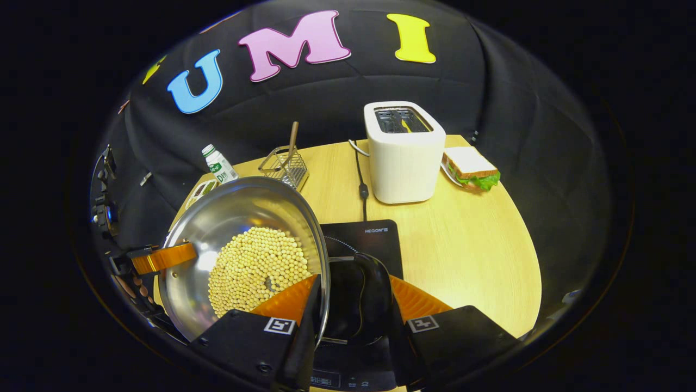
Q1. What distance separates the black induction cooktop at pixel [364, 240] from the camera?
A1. 25.3 centimetres

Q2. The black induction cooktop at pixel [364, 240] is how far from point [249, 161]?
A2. 60.4 centimetres

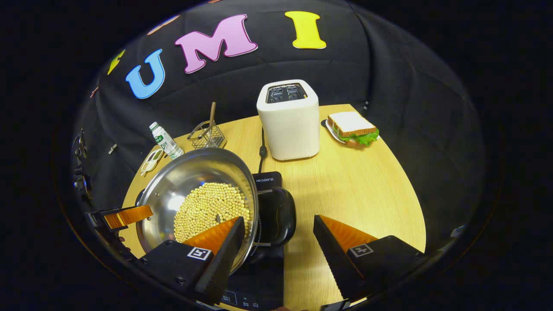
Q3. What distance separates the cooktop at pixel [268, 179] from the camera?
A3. 26.0 centimetres

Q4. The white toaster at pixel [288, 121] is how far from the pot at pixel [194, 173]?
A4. 23.1 centimetres

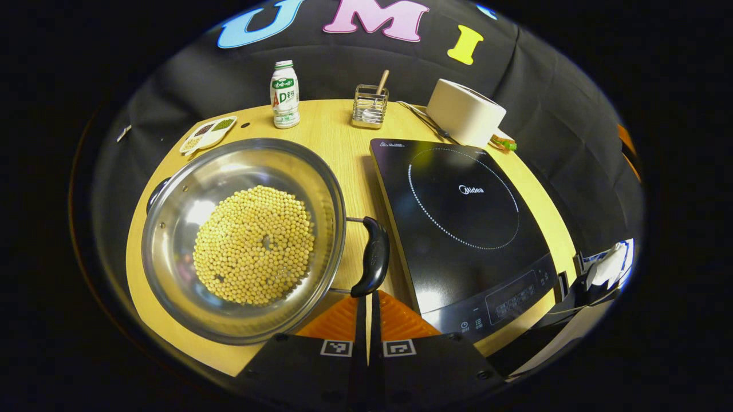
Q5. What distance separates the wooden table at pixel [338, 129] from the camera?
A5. 39.2 centimetres

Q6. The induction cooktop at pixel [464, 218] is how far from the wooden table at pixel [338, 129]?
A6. 34.9 centimetres

